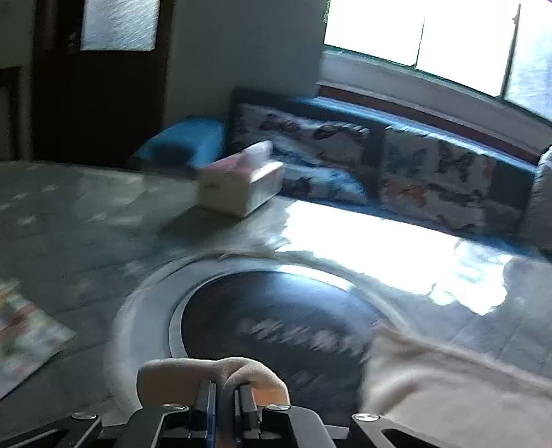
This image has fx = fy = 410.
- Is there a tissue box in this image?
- Yes
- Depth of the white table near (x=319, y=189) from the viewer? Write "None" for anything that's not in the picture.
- None
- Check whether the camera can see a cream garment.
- Yes
